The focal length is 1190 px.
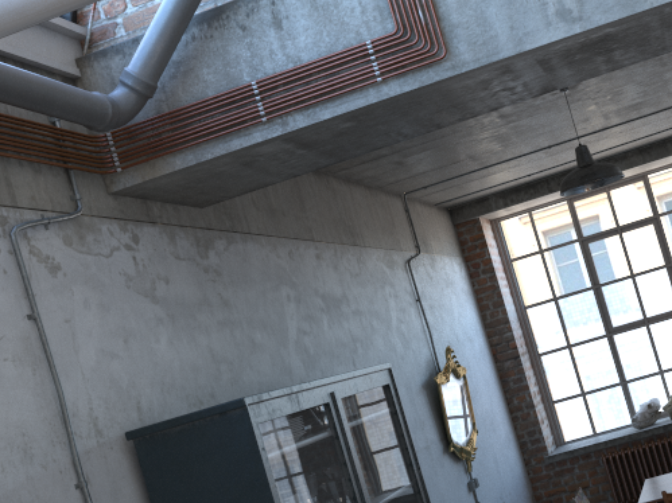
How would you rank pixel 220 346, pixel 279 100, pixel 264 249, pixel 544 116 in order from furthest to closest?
pixel 544 116
pixel 264 249
pixel 220 346
pixel 279 100

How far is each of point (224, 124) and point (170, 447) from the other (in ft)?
5.05

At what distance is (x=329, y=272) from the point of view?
346 inches

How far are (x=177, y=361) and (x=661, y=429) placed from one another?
8.39m

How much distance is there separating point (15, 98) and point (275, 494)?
1913mm

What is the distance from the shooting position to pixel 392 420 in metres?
7.13

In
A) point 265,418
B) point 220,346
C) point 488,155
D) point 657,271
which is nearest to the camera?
point 265,418

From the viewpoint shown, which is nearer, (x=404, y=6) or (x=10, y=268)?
(x=10, y=268)

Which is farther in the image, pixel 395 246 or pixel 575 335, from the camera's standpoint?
pixel 575 335

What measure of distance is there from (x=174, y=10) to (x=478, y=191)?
7.81 meters

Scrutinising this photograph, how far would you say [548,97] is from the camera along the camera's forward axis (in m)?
8.96

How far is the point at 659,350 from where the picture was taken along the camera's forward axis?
13869mm

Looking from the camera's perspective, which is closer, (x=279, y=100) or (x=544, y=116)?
(x=279, y=100)

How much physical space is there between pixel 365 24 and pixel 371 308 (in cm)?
427

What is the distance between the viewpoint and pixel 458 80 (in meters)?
5.50

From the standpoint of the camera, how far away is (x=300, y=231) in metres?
8.46

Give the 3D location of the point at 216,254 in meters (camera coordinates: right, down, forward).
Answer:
(-0.67, 0.02, 6.90)

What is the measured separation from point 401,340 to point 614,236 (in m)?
4.92

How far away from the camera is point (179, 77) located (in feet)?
19.0

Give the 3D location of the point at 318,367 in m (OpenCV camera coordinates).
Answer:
(-0.11, 0.77, 7.93)

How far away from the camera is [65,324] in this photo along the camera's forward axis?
16.9 ft

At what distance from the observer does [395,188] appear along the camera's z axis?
37.1 feet

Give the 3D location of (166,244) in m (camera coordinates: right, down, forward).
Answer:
(-0.87, -0.03, 6.33)
